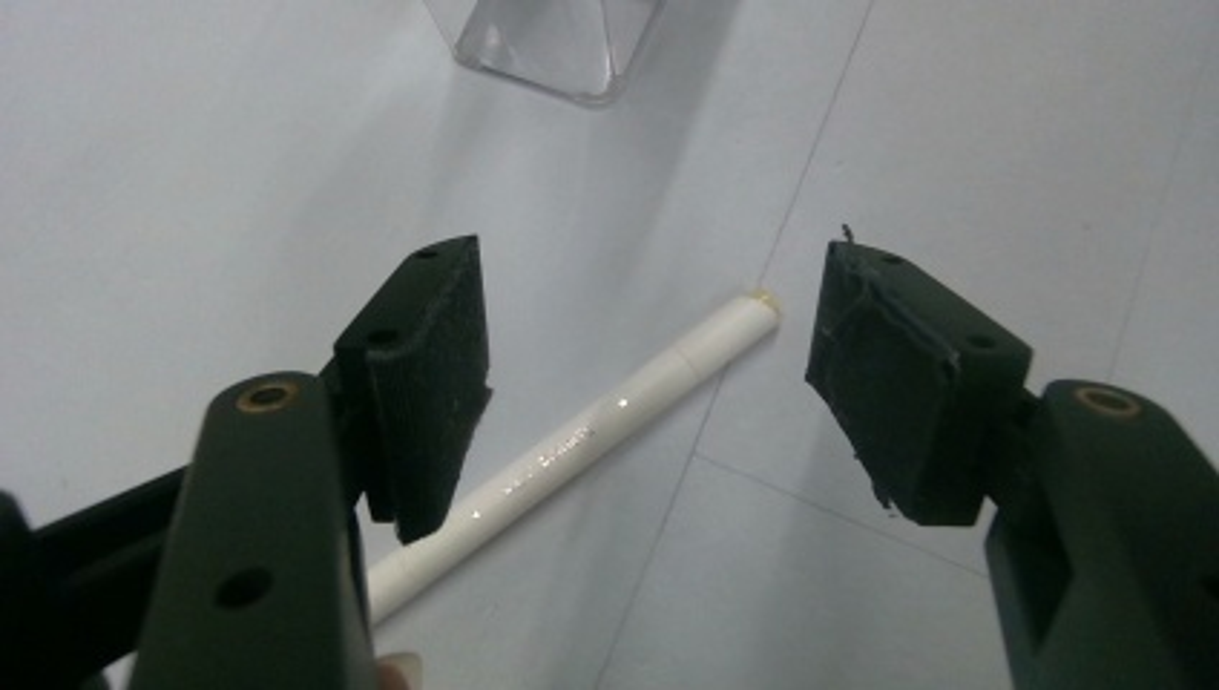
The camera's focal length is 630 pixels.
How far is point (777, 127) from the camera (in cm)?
18.4
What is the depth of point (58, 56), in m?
0.220
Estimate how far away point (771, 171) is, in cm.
18.1
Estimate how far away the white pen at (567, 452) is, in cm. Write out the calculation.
Actual size ≈ 1.3 cm
Opposite edges: (554, 434), (583, 474)
Apparent size = sqrt((583 - 554)^2 + (474 - 434)^2) = 49 px
Depth = focal length * actual size / apparent size = 630 * 1.3 / 49 = 16.7 cm
